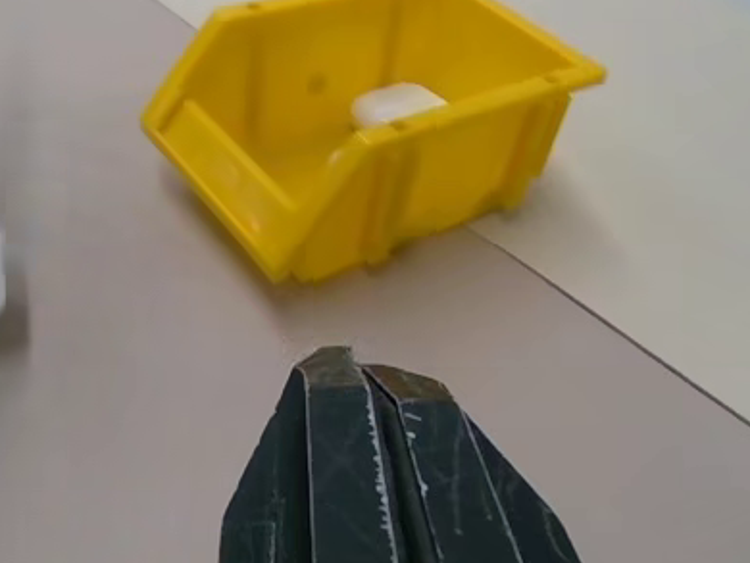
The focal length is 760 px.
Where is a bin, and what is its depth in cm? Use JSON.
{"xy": [316, 193], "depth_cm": 28.9}
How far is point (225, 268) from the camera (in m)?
0.32
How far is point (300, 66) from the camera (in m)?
0.37
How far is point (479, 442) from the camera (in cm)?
7.1
